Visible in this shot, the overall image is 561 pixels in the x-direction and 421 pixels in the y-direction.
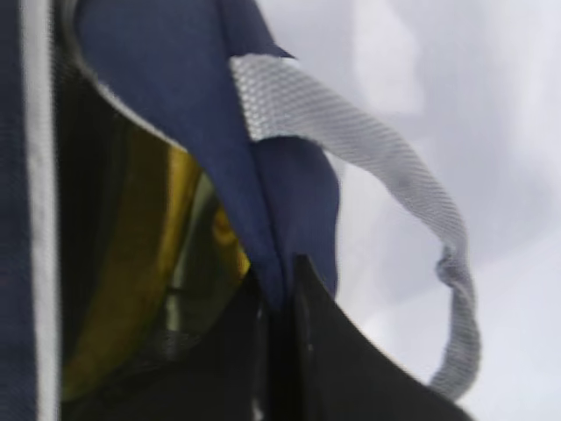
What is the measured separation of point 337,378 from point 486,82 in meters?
0.289

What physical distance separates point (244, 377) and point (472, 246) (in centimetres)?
27.1

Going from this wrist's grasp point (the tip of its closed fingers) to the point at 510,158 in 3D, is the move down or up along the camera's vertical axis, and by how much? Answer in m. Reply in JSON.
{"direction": "up", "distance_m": 0.050}

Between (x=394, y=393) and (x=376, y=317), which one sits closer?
(x=394, y=393)

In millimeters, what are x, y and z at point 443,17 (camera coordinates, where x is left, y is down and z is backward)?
(-114, -124, -305)

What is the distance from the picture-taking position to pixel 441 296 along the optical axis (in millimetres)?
301

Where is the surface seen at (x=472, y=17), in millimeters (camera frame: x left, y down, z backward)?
(-133, -123, -302)

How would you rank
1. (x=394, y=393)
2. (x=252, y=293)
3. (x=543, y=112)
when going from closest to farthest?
(x=394, y=393) → (x=252, y=293) → (x=543, y=112)

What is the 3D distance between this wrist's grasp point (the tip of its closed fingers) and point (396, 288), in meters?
0.207

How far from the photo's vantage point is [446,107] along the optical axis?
30.2 cm

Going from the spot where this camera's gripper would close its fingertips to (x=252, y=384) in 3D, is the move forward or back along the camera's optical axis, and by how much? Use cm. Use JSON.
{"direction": "back", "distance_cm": 5.7}

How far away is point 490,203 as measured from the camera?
29.8 centimetres

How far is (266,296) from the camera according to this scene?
0.309 feet

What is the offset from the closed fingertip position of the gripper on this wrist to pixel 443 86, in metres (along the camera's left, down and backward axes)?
(-0.114, -0.101, -0.182)

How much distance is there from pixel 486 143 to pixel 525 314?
0.390 feet

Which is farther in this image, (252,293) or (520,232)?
(520,232)

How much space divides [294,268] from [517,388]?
26.8 centimetres

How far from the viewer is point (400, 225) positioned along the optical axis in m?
0.306

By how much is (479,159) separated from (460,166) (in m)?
0.013

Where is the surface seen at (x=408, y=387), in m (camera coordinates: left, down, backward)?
(-0.018, 0.028, -0.063)

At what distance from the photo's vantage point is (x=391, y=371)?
0.222 ft

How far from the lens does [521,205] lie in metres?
0.295

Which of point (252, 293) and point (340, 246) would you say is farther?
point (340, 246)

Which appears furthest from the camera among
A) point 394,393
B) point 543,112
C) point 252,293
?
point 543,112

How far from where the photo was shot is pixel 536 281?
29.3cm

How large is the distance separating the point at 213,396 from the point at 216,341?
1.7 cm

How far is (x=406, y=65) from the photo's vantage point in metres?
0.306
